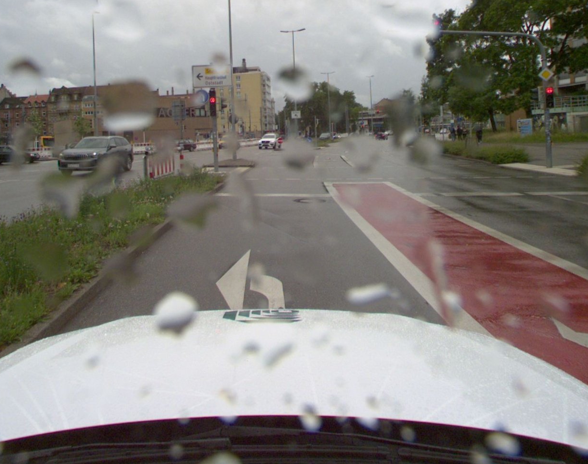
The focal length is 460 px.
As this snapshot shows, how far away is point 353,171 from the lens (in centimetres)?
1928

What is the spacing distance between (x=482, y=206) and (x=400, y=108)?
4981 cm

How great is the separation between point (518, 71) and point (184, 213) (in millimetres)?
46540

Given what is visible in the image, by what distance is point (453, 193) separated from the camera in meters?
12.1

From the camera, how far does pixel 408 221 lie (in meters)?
8.37

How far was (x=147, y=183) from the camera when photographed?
37.8ft

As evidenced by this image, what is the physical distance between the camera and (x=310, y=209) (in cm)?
964

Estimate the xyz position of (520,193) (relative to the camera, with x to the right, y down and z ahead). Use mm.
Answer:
(5492, -1007, 11906)

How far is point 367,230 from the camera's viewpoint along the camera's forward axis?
752 centimetres

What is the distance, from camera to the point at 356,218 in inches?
336

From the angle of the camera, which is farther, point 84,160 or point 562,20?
point 562,20

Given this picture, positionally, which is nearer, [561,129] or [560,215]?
[560,215]

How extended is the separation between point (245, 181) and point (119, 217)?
8858 mm

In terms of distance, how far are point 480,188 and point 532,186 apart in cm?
168

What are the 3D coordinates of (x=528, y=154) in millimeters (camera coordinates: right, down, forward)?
(12528, -4220, 25794)

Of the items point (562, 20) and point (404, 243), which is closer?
point (404, 243)

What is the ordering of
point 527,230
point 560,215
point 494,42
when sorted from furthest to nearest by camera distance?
1. point 494,42
2. point 560,215
3. point 527,230

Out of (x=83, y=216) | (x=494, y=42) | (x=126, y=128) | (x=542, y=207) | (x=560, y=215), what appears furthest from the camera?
(x=126, y=128)

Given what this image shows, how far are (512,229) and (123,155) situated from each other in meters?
17.7

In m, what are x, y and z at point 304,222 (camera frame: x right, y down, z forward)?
(0.15, -0.18, 8.18)

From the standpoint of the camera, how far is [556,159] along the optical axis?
2190 centimetres

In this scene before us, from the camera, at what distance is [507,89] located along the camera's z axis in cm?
4622

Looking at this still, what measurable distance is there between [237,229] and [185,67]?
42.4 ft
